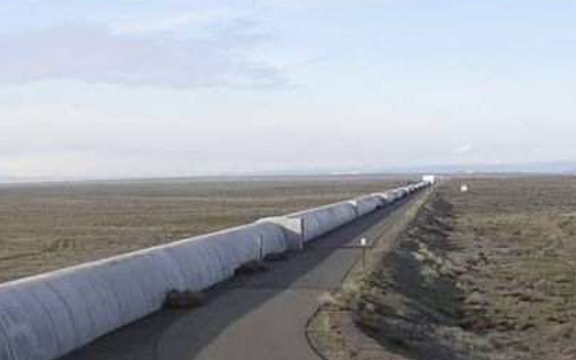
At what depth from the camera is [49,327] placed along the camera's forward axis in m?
27.7

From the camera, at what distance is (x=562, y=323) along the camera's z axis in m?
38.7

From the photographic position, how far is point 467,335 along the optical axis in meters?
36.3

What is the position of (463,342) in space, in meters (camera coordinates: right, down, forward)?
(4.97, 4.67, 34.80)

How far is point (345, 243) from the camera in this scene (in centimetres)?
6611

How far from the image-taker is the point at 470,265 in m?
60.2

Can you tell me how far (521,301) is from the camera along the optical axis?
45.2 m

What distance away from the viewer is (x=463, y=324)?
39.3 meters

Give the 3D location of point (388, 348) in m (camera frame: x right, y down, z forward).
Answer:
(2.58, 4.35, 31.24)

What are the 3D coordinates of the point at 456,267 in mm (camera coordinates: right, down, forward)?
(7829, 4155, 57259)

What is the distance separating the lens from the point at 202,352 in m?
28.7

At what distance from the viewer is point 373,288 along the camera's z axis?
40.8 metres
